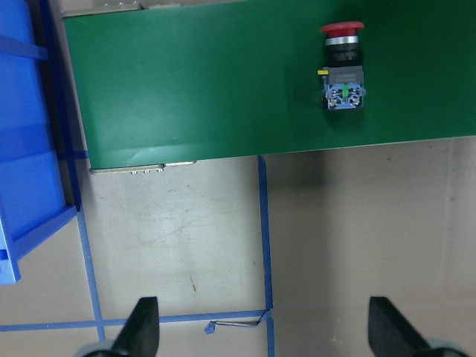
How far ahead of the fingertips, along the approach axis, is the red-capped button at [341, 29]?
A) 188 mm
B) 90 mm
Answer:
A)
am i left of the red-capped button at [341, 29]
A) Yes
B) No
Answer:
A)
